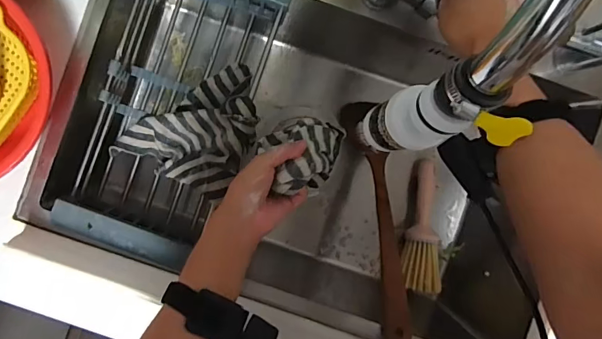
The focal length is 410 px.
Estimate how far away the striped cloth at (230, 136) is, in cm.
53.0
